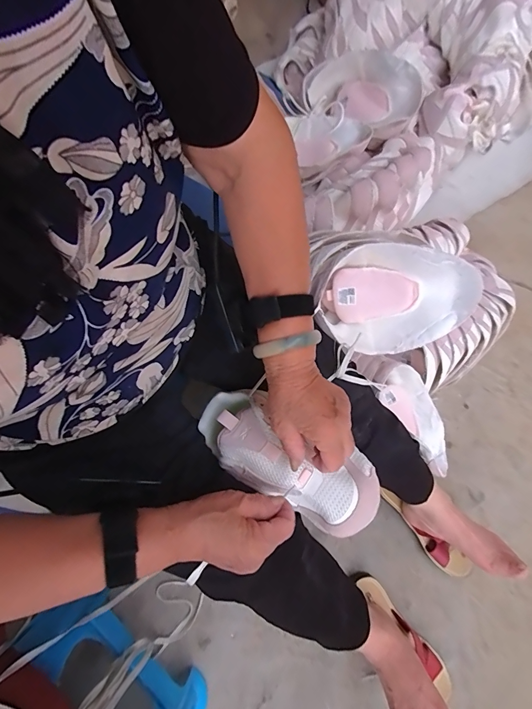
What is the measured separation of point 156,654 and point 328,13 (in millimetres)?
1407

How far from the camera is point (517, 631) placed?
2.211 feet

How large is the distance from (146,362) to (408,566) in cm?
65.0

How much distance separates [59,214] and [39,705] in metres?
0.494

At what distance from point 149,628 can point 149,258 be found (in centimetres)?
68.2

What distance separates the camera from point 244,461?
39.1 cm

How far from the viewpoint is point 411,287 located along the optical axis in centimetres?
47.7

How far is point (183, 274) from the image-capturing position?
0.359 m

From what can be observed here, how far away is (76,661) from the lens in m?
0.616

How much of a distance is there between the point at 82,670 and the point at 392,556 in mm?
586

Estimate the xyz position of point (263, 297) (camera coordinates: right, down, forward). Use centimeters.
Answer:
(-0.3, -5.2, 32.0)

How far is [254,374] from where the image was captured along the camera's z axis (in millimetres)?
450

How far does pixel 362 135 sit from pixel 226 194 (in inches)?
18.37

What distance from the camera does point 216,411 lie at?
440 mm

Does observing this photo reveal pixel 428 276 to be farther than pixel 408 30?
No

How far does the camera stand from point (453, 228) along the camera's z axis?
2.506ft

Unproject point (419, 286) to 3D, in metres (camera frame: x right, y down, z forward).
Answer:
(0.206, -0.092, 0.475)

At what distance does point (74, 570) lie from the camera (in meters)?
0.255

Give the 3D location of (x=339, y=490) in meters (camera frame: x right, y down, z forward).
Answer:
(0.078, 0.144, 0.373)

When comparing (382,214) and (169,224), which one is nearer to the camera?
(169,224)

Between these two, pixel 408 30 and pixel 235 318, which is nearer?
pixel 235 318

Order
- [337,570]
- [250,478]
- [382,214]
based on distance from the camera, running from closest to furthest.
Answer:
[250,478] → [337,570] → [382,214]

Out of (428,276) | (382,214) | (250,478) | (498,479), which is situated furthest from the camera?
(498,479)
